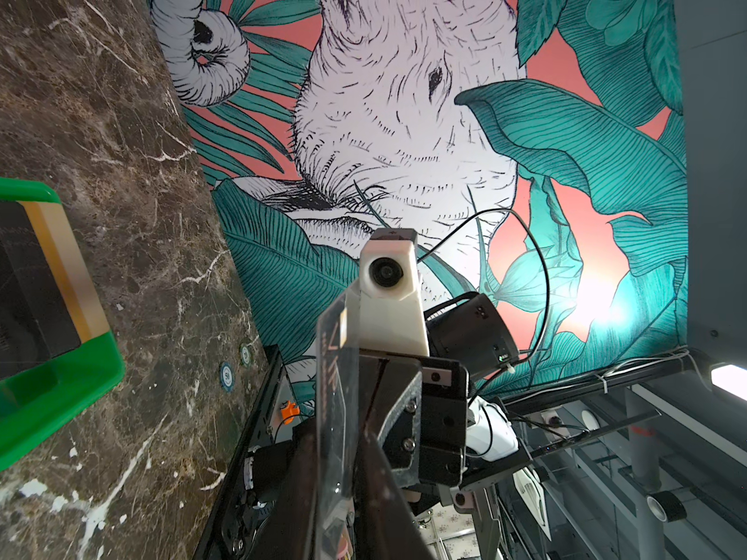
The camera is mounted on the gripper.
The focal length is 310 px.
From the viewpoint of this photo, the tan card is 19.7 cm away.
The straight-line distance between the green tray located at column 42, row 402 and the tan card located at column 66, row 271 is 7.5 cm.
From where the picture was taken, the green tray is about 19.0 cm away.
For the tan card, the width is 2.0 cm.
